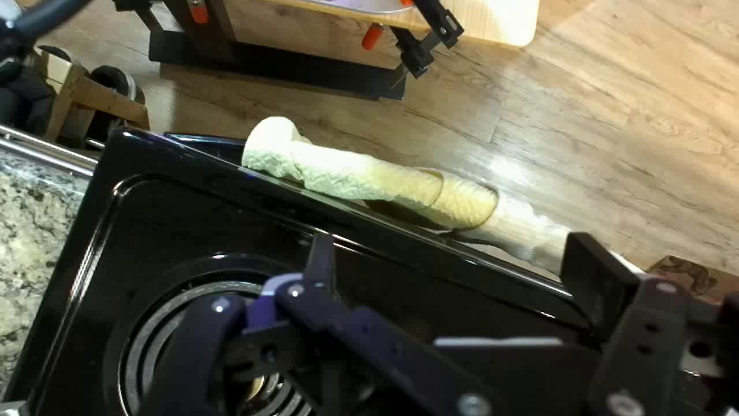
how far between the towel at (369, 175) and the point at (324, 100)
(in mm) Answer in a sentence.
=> They're about 909 millimetres apart.
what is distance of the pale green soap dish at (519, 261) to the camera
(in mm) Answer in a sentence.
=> This image doesn't seem to have a pale green soap dish in it.
